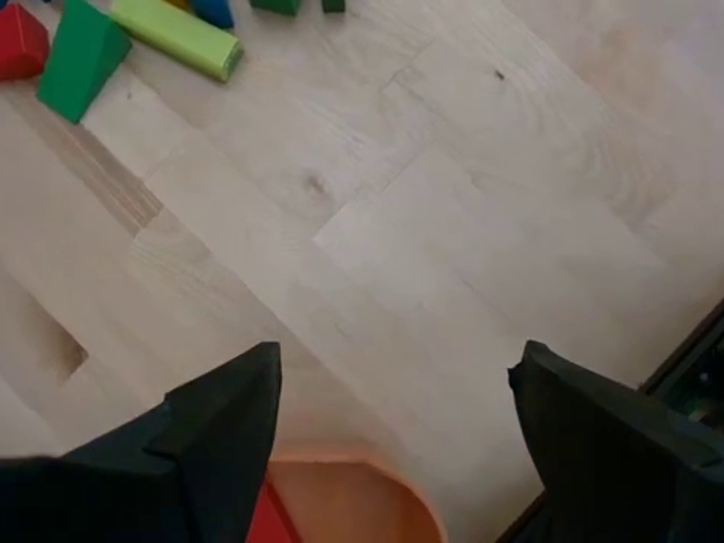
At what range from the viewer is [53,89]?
0.936ft

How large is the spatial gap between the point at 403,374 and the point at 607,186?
169 mm

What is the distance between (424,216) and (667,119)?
0.531 feet

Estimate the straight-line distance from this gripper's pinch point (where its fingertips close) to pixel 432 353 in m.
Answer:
0.188

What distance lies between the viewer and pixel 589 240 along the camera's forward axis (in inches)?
11.69

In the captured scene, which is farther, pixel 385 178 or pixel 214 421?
pixel 385 178

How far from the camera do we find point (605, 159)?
0.299 meters

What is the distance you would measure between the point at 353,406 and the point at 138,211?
0.572 ft

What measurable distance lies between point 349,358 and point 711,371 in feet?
0.663

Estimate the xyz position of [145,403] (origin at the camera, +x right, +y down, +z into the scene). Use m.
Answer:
(-0.129, 0.079, 0.287)

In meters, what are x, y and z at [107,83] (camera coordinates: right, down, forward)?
(-0.155, -0.114, 0.294)

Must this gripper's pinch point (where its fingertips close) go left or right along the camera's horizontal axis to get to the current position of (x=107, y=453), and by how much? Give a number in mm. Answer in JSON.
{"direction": "left", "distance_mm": 39}

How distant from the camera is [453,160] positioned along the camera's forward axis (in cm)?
29.7

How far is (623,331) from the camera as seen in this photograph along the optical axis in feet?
0.967

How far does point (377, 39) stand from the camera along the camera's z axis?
0.982 ft

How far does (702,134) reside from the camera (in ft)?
0.987

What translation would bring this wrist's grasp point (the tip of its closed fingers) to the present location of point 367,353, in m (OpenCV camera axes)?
(-0.006, 0.030, 0.182)

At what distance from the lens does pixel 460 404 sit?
291mm

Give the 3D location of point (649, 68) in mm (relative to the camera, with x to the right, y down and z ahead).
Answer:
(177, -125, 302)

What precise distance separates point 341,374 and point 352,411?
22mm

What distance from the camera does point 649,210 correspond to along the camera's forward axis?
0.298 m

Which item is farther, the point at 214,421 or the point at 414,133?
the point at 414,133

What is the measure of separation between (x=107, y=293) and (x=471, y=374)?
22.3 cm

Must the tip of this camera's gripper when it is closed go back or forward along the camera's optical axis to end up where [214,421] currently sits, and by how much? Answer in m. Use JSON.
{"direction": "back", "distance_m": 0.043}
